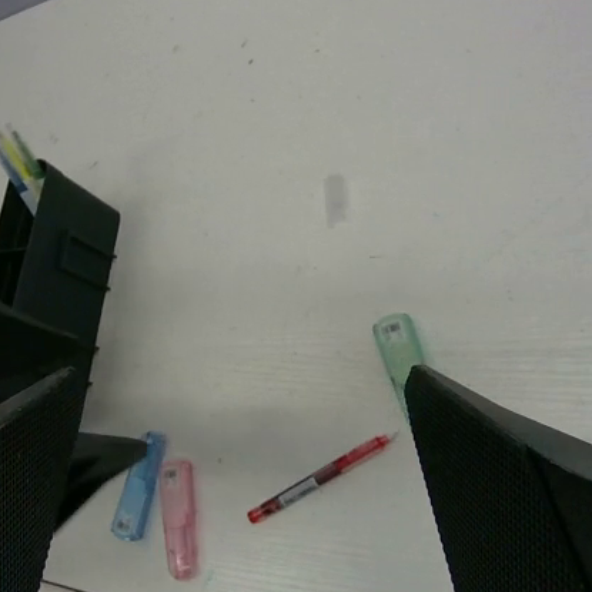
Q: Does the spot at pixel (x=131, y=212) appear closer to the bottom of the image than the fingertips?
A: No.
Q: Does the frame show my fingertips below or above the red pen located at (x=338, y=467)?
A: The fingertips appear above the red pen located at (x=338, y=467) in the frame.
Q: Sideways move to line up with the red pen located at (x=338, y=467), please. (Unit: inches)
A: Approximately 2.4 in right.
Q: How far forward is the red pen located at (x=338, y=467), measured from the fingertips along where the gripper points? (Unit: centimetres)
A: I'd say 7.6 cm.
